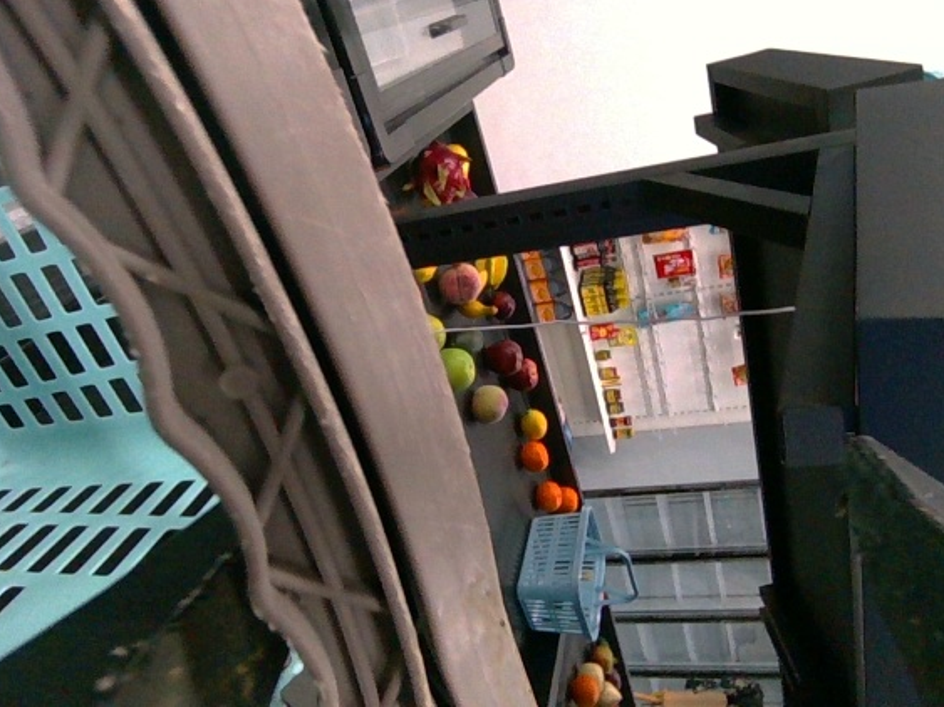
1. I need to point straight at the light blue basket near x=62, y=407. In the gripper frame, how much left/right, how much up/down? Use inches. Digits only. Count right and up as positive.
[-8.6, -4.6]
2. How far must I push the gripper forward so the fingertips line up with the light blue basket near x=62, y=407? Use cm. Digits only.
15.9
